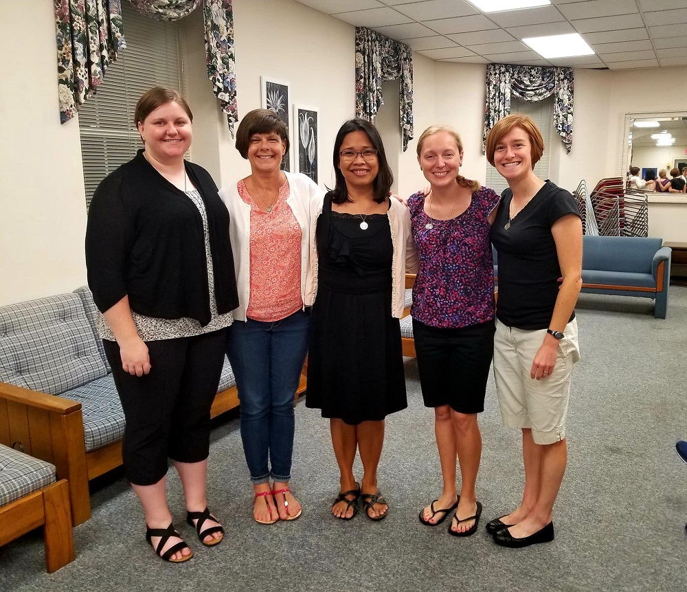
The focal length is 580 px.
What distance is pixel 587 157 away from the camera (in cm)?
812

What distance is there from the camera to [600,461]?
279cm

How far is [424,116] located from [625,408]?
489 centimetres

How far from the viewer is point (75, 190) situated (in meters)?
3.14

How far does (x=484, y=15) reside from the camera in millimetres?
5258

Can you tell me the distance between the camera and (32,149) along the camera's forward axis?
114 inches

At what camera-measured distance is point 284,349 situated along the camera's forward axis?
218 cm

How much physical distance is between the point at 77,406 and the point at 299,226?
1.06m

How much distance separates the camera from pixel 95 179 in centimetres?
354

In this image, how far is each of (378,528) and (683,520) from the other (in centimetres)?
119

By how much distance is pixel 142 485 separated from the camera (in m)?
2.02

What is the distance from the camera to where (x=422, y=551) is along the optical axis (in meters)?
2.08

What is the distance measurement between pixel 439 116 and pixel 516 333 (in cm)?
625

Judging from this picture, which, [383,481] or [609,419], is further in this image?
[609,419]

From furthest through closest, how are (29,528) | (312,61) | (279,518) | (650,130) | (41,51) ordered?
(650,130)
(312,61)
(41,51)
(279,518)
(29,528)

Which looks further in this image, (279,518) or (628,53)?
(628,53)

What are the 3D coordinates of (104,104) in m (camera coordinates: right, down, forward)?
(-1.46, -1.17, 3.54)

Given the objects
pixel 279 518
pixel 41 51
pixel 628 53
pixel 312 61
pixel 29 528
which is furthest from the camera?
pixel 628 53

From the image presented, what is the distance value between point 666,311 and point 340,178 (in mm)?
5077

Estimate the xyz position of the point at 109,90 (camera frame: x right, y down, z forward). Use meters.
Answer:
(-1.43, -1.25, 3.56)

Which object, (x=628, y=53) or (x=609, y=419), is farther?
(x=628, y=53)

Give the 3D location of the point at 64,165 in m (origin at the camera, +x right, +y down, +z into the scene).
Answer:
(-1.47, -0.69, 3.07)

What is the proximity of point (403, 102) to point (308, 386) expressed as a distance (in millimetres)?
4977
